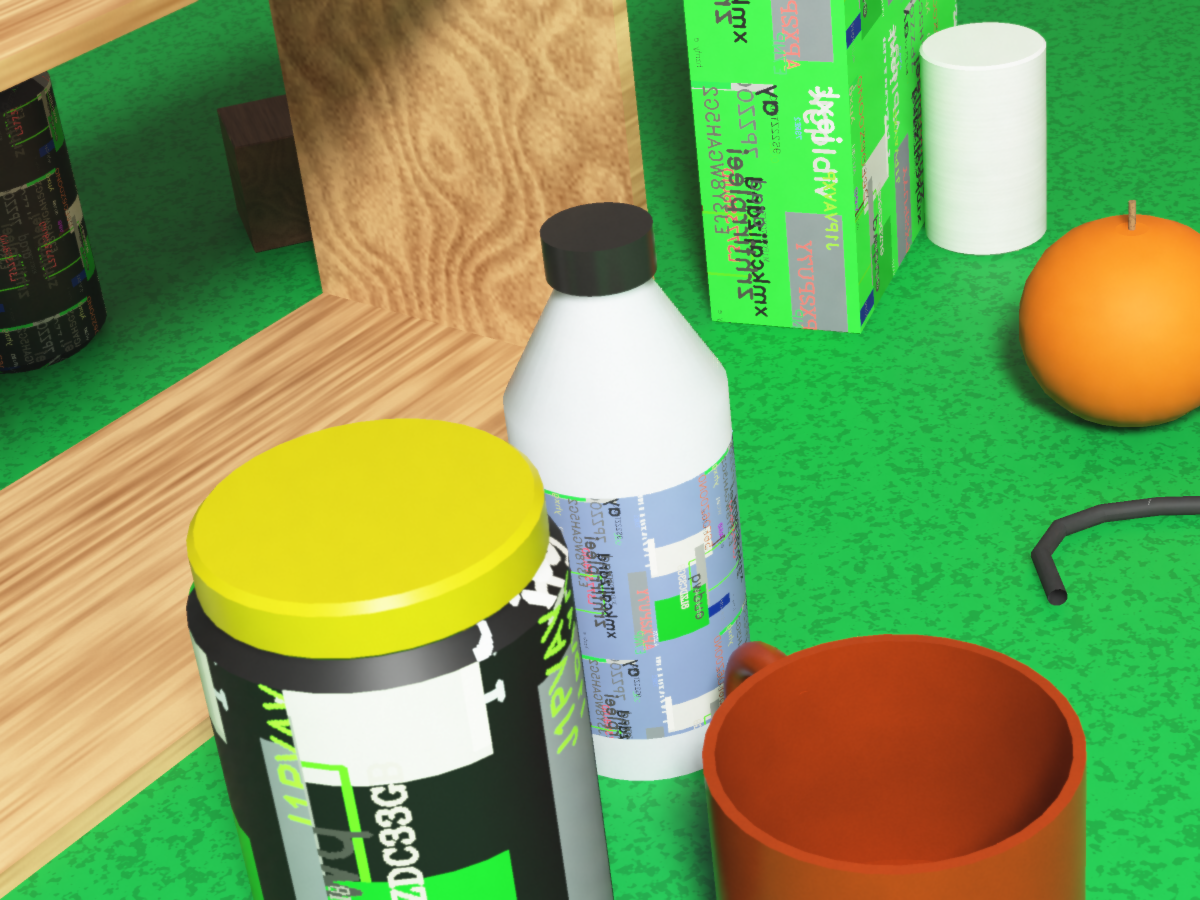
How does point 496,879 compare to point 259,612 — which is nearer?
point 259,612

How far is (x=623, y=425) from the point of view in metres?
0.59

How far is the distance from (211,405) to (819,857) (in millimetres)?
419

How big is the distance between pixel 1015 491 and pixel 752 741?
9.00 inches

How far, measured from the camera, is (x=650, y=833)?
0.63m

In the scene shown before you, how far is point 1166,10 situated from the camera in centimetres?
112.2

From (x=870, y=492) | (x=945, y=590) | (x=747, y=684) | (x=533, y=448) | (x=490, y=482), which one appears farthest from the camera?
(x=870, y=492)

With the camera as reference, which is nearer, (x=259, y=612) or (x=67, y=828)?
(x=259, y=612)

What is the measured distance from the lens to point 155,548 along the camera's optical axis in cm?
77.2

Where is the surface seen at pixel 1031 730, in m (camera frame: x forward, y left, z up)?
(0.556, -0.106, -0.069)

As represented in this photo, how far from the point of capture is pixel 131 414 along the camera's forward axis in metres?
0.86

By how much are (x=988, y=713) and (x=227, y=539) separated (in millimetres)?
195

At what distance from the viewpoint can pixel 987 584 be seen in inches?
28.17

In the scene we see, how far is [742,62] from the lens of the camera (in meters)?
0.82

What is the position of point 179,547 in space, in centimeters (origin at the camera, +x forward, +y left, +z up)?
(77.1, 14.3, -3.3)

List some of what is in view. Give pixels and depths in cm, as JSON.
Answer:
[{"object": "mug", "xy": [894, 775], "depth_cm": 58.9}, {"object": "jar", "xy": [397, 670], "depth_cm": 49.1}]

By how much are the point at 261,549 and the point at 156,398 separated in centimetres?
37.3

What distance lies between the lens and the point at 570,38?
2.560 feet
